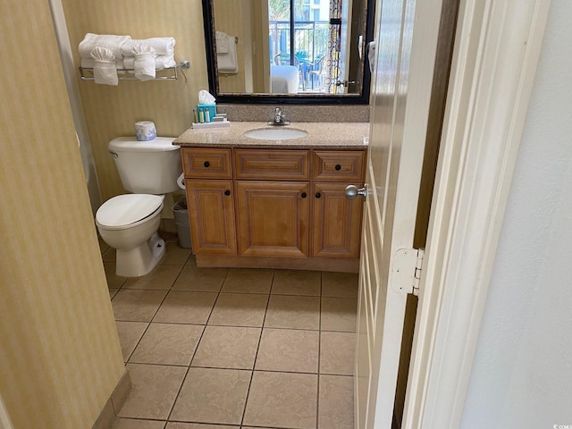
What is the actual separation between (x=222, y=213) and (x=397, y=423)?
1497 millimetres

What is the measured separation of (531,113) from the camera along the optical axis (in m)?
0.54

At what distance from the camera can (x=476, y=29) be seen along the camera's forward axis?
51 cm

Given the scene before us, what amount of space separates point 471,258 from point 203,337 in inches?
69.1

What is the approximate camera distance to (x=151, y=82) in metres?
2.71

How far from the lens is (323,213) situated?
2387 millimetres

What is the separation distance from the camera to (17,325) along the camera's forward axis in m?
1.14

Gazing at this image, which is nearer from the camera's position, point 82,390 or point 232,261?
point 82,390

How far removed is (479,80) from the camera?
0.52 metres

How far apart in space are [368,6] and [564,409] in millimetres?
2309

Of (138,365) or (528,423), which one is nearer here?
(528,423)

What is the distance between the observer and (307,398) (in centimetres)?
176

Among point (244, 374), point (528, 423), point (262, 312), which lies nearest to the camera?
point (528, 423)

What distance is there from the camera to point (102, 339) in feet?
5.17

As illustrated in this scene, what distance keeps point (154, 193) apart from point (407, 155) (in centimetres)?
237

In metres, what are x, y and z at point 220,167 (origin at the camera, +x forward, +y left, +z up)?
(2.34, 0.36, 0.26)

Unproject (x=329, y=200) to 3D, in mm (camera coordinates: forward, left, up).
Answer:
(2354, -241, 77)

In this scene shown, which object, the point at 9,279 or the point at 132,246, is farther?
the point at 132,246

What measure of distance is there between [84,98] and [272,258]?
1618mm

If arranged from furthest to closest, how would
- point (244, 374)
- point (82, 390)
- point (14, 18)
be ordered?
point (244, 374) > point (82, 390) > point (14, 18)

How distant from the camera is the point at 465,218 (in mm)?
583

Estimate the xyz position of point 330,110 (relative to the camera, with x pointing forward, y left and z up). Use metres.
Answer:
(2.63, -0.28, 0.65)

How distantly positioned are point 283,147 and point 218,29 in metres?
0.91
